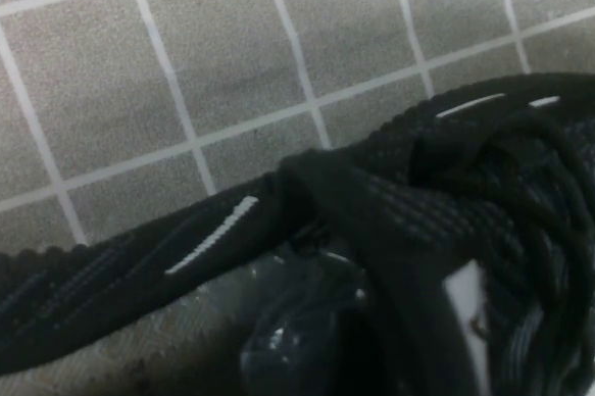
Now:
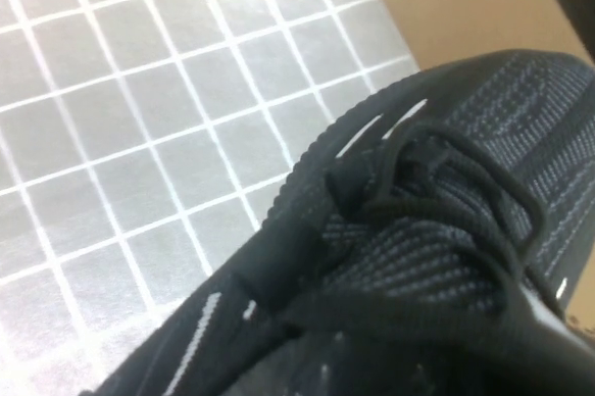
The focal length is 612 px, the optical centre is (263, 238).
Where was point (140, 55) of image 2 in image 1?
out of view
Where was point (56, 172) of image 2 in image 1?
out of view
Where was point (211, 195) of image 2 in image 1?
[128, 147]
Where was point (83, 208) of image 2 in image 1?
out of view
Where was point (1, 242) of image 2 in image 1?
out of view
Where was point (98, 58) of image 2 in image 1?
out of view
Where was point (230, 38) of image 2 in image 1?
out of view
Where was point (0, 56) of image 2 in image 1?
out of view
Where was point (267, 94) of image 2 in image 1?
out of view
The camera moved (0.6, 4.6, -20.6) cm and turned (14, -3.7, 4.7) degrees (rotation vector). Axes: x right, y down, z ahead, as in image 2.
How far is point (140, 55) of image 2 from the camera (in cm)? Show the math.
Same point in image 1: out of view, so can't triangulate
Depth: about 39.4 cm
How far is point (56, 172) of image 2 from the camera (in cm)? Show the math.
Same point in image 1: out of view, so can't triangulate
Depth: about 36.2 cm
